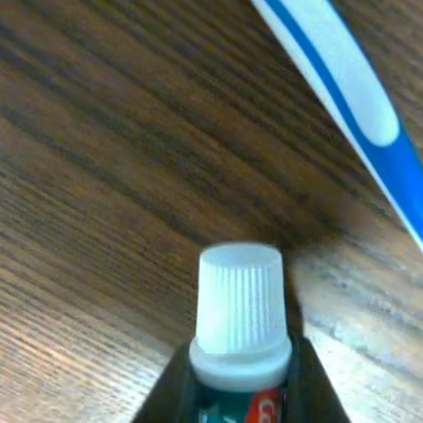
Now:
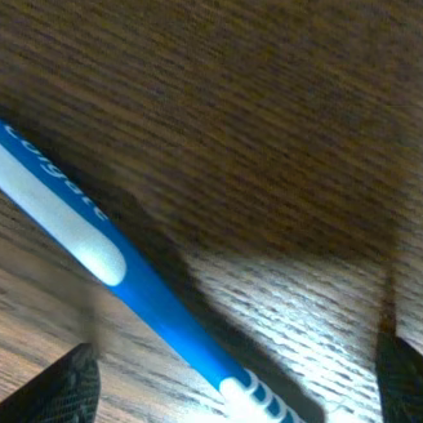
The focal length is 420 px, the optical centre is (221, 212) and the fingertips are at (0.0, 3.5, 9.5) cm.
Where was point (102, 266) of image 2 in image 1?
[377, 119]
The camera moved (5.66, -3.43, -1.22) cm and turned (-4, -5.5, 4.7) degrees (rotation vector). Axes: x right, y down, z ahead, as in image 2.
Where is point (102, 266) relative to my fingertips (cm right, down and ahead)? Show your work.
Same point in image 1: (377, 119)
Lens distortion: small
With the camera's turn undone = (377, 119) rotated by (4, 5.5, -4.7) degrees = (418, 68)
Parallax in x = 418 - 102 = 316 px
Pixels from centre = 418 - 221 = 197 px
Depth = (focal length * move right - pixels from centre * move ahead) / parallax = (420 * 5.66 - 197 * (-1.22)) / 316 = (2377.2 - (-240.34)) / 316 = 2617.54 / 316 = 8.3 cm
Right of the camera = (x - centre x) * depth / focal length = (102 - 221) * 8.3 / 420 = -2.4 cm
Down from the camera = (y - centre y) * depth / focal length = (266 - 212) * 8.3 / 420 = 1.1 cm
From the fingertips = (right, down, depth) - fingertips = (-2.4, 1.1, 8.3) - (0.0, 3.5, 9.5) = (-2.4, -2.4, -1.2) cm
If I closed now, would that point be between the fingertips? no
